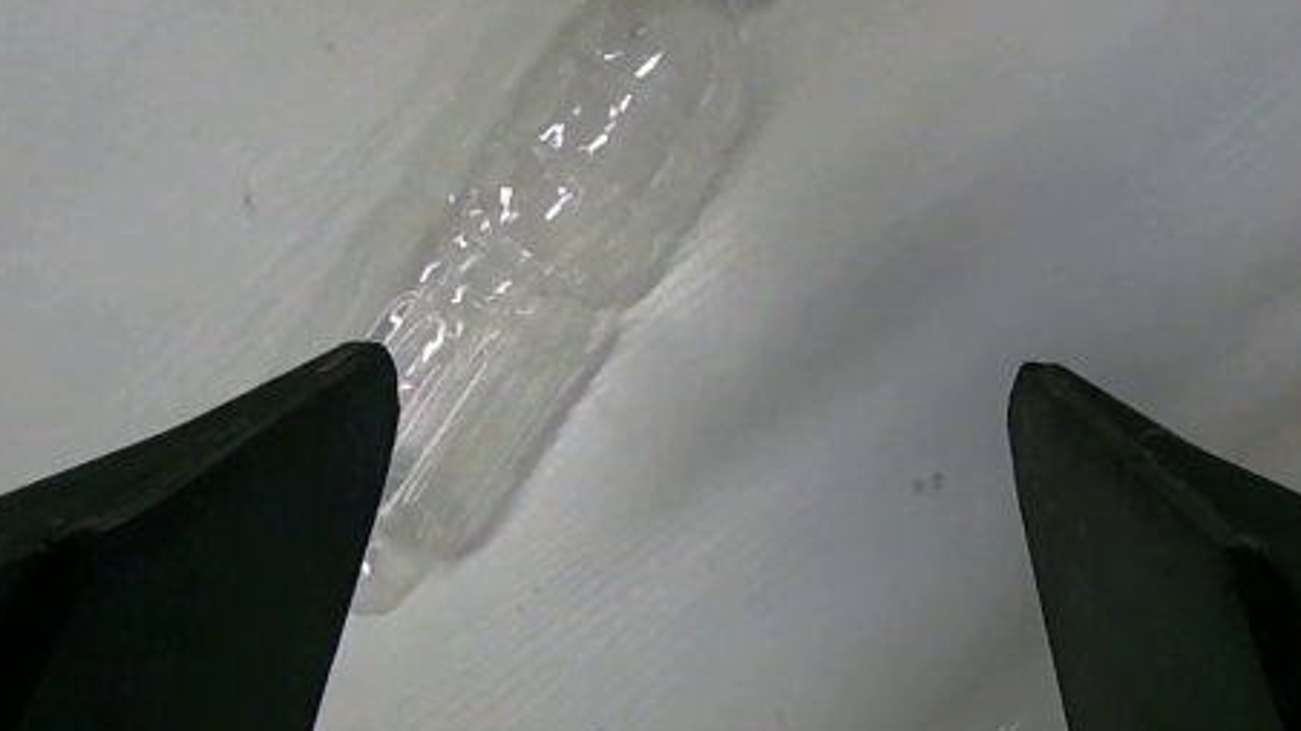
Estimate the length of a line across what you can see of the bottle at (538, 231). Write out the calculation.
True span ~ 6.2 cm
Edges: (459, 183), (643, 296)
Span in the image = sqrt((643 - 459)**2 + (296 - 183)**2) = 216 px
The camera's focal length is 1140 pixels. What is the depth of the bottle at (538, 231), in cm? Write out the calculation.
Distance from the camera = focal length * true span / span in the image = 1140 * 6.2 / 216 = 32.7 cm
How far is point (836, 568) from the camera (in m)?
0.319
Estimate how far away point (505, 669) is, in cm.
31.8
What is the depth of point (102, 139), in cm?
32.5
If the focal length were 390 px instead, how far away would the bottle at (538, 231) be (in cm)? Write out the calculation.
Distance from the camera = focal length * true span / span in the image = 390 * 6.2 / 216 = 11.2 cm
